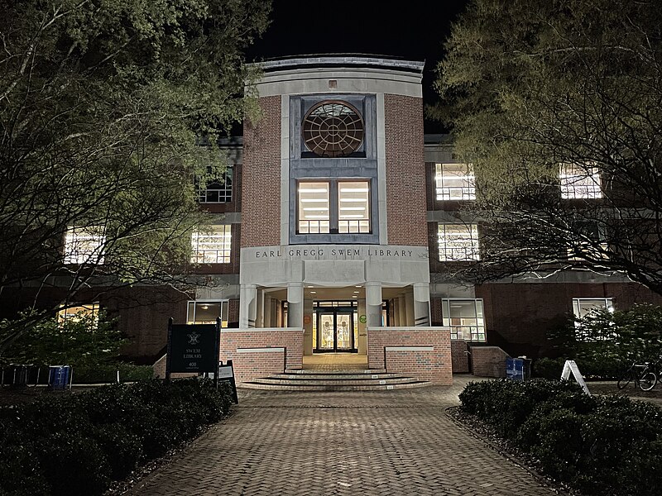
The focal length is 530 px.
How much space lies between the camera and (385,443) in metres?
8.09

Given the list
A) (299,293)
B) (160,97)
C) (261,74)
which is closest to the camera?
(160,97)

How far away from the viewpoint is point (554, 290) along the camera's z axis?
901 inches

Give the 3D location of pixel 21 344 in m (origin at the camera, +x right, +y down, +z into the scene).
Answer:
(-10.09, 3.14, 17.12)

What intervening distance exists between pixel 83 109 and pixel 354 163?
38.6 feet

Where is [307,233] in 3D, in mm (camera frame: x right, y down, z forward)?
(-955, -587, 21312)

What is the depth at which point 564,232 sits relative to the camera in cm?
796

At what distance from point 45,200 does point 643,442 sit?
8.72 metres

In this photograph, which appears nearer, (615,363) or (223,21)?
(223,21)

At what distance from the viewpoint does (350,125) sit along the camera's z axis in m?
22.1

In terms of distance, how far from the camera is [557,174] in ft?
42.2

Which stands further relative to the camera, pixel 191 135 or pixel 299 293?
pixel 299 293

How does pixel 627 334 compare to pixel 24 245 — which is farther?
pixel 627 334

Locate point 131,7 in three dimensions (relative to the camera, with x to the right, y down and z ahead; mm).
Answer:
(-4155, -5036, 10984)

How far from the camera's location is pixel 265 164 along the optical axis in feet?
70.9

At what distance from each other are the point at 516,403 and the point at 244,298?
14315 mm

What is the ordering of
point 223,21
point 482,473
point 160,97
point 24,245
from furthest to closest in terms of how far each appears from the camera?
point 223,21 > point 160,97 > point 24,245 > point 482,473

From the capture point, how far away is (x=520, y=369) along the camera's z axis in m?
17.2

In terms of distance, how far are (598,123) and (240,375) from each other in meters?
14.4

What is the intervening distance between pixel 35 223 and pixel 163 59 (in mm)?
6677

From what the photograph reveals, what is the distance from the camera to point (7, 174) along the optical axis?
6.88m

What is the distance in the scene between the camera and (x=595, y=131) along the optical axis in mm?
8016

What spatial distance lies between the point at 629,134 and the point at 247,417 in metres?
8.92
